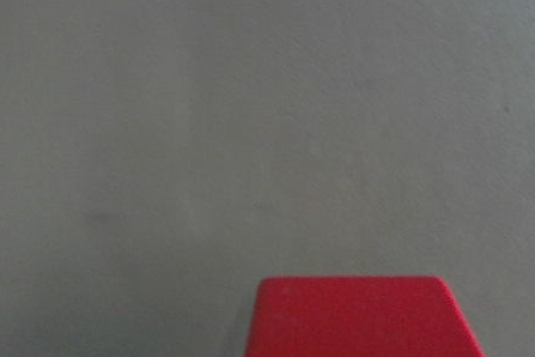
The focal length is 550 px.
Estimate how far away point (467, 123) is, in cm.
17.0
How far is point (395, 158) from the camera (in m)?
0.171
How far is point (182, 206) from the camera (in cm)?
17.2
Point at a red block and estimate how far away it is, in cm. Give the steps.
Location: (330, 338)
Edges: (248, 339), (474, 339)
Apparent span = 474 - 248 = 226 px
Real span ≈ 4.2 cm
Distance from the camera = focal length · real span / apparent span = 550 · 4.2 / 226 = 10.2 cm
